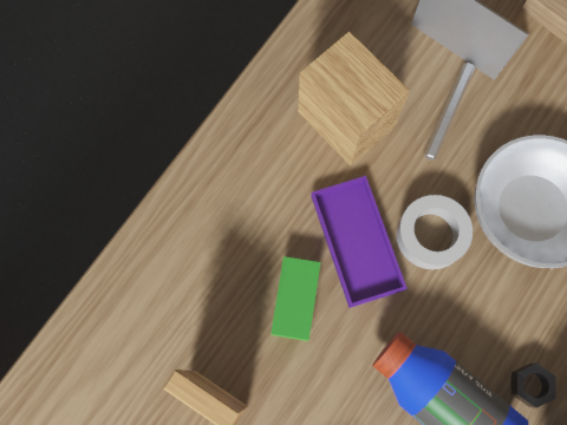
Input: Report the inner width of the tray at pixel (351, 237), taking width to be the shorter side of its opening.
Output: 3.8 cm
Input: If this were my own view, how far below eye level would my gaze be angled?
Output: 76°
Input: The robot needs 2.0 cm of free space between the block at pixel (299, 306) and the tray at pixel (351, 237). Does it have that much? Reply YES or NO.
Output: NO
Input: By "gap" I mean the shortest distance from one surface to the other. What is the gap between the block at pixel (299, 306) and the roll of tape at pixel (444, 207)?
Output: 6.0 cm
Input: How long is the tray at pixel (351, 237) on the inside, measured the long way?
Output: 8.4 cm
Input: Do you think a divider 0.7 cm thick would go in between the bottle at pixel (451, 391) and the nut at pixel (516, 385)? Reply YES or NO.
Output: YES
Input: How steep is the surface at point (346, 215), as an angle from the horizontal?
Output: 0°
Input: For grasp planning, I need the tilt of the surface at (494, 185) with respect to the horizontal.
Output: 29°
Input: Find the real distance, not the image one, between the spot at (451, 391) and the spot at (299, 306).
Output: 11.4 cm
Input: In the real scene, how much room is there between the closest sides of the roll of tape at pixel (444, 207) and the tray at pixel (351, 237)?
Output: 0.7 cm
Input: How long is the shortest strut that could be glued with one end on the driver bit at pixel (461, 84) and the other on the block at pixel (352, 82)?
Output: 2.8 cm
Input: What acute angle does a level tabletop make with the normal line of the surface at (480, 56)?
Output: 0°
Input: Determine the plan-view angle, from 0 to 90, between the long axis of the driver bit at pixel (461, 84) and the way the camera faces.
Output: 26°
